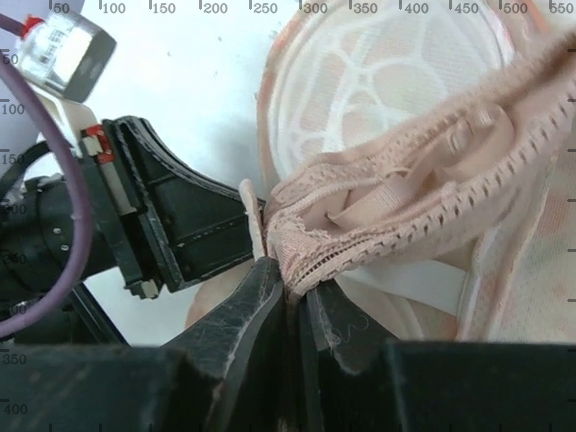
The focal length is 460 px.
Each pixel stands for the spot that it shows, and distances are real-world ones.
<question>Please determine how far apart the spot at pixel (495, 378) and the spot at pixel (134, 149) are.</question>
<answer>They're about 0.245 metres apart.</answer>
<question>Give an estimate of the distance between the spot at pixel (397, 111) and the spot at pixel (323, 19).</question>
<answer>roughly 0.088 metres</answer>
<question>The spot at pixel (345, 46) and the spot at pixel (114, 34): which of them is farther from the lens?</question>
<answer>The spot at pixel (114, 34), I'd say.</answer>
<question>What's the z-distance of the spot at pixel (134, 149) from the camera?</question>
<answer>Looks like 0.251 metres.</answer>
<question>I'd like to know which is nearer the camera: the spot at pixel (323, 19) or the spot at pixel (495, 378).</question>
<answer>The spot at pixel (495, 378) is in front.</answer>
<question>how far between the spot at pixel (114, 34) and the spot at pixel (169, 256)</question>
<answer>About 0.360 metres.</answer>
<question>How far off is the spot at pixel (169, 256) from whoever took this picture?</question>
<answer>I'd say 0.258 metres.</answer>
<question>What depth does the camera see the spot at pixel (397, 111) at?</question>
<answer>Looks like 0.255 metres.</answer>
